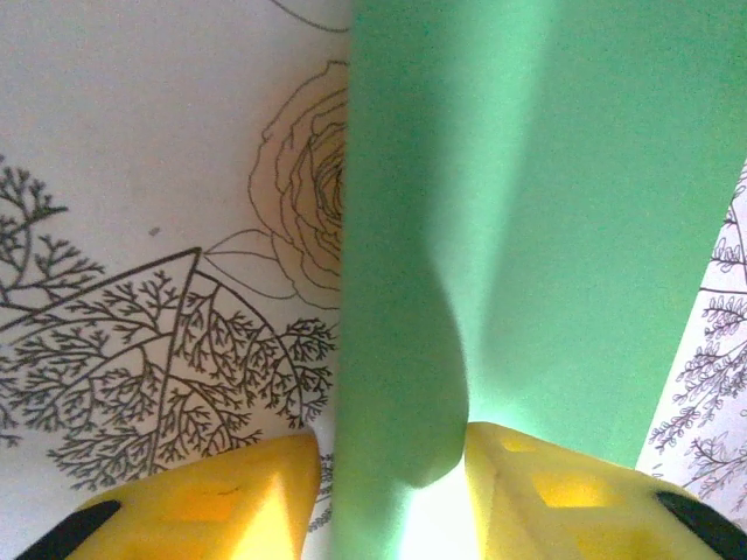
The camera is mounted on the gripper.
(1) tcp to the green paper at column 545, row 148 along the approach axis, how far
Solution: 1.6 centimeters
(2) The gripper needs to line up with the green paper at column 545, row 148; what side-to-side move does that take?
A: right by 2.9 centimeters B: left by 2.9 centimeters
Solution: A: right by 2.9 centimeters
(3) In the image, to point at the green paper at column 545, row 148, up or down for the end effector?
A: down B: up
Solution: B: up
